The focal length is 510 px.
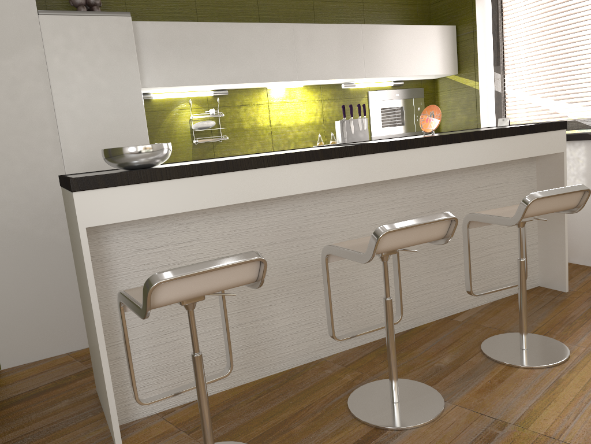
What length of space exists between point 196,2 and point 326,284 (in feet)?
8.88

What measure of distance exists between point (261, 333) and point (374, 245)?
100 cm

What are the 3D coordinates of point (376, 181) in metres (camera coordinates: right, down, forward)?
(0.45, -0.22, 2.86)

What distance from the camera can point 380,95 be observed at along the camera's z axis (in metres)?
4.76

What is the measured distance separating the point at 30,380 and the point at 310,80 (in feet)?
9.26

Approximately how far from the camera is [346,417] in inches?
86.4

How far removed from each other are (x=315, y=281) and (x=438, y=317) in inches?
37.2

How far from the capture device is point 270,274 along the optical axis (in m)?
2.61

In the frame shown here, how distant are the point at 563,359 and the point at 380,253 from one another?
4.06 feet

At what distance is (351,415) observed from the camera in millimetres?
2209

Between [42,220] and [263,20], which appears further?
[263,20]

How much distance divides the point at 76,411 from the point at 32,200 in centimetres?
131

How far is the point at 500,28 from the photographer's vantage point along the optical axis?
450 cm

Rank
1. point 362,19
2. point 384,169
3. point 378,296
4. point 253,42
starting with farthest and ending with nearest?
point 362,19 > point 253,42 > point 378,296 > point 384,169

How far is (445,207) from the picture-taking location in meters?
3.13

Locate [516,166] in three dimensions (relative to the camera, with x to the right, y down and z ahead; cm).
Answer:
(147, -37, 339)

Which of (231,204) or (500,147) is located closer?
(231,204)

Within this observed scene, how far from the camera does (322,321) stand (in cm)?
278

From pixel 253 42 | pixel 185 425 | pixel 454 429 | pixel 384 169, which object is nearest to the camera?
pixel 454 429

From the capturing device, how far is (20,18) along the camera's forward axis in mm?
2964

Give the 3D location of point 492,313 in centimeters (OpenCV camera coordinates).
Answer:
(123, 57, 321)

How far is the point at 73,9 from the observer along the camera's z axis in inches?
138

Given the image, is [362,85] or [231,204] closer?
[231,204]
